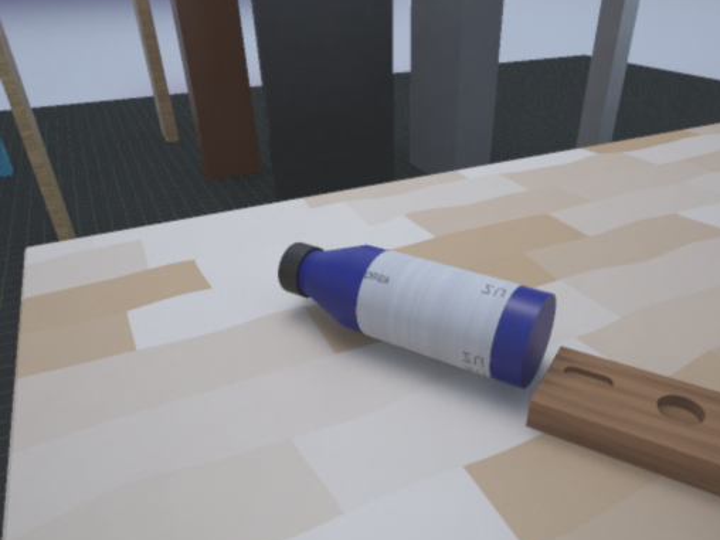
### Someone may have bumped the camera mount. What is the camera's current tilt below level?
28 deg

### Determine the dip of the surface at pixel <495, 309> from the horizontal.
35 deg

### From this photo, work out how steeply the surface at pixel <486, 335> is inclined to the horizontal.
65 deg

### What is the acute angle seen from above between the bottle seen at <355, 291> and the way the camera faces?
55 deg

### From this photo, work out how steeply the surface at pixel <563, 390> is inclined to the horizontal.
0 deg

